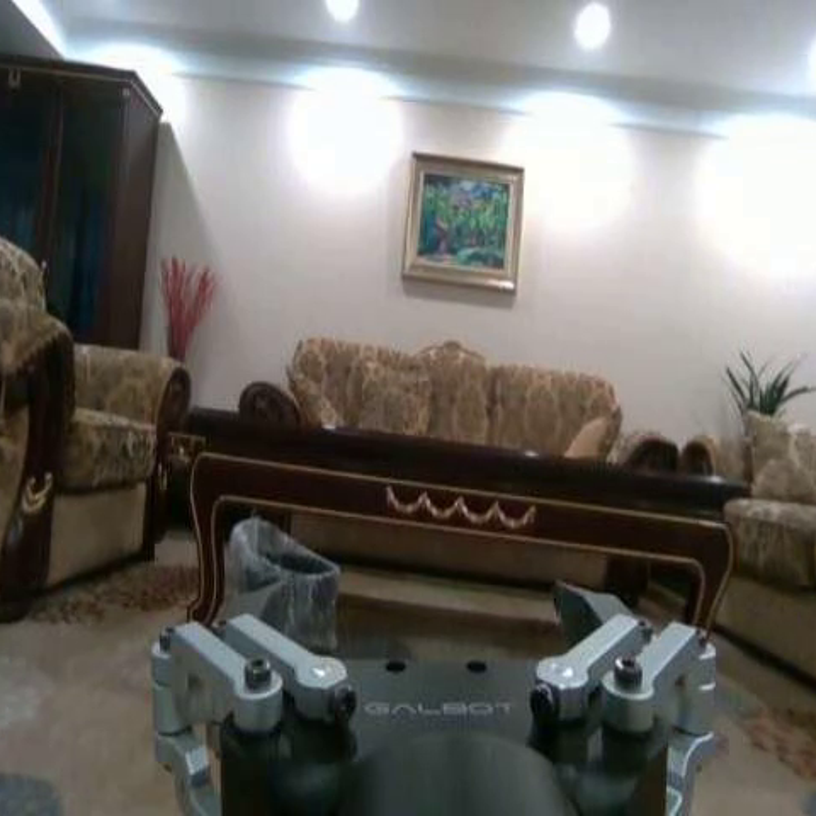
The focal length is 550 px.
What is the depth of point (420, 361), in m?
3.457
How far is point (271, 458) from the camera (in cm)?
168.4
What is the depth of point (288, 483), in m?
1.674
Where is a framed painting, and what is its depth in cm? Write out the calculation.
Position in the image: (463, 237)
Opposite edges: (409, 217), (521, 228)
Size in pixels = √((521 − 409)² + (228 − 217)²) = 113 px
Actual size ≈ 75.7 cm
Distance = focal length × actual size / size in pixels = 550 × 75.7 / 113 = 368.5 cm
